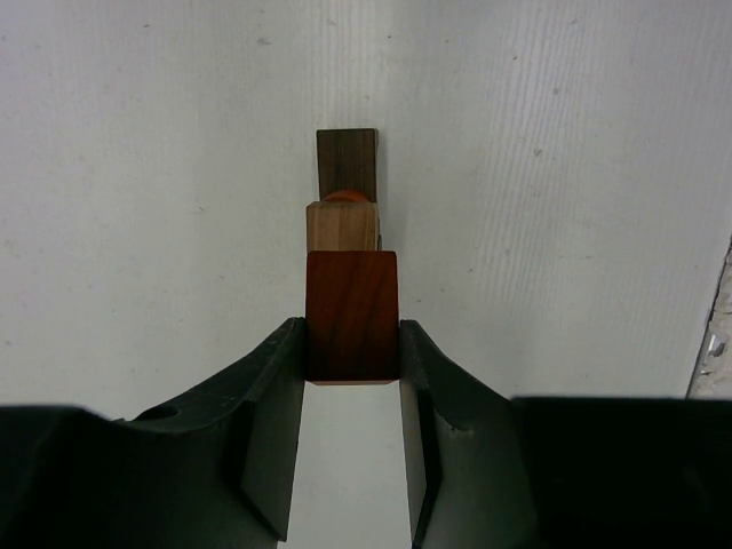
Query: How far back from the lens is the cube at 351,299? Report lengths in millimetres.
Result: 151 mm
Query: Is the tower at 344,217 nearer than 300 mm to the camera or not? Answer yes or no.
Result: yes
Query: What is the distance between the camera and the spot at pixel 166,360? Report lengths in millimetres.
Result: 305 mm
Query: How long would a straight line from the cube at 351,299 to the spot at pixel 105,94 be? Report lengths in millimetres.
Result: 224 mm
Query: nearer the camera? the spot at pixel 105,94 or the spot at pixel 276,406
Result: the spot at pixel 276,406
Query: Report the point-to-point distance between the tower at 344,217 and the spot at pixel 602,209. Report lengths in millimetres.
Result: 160 mm
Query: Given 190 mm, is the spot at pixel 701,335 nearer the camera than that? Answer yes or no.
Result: no
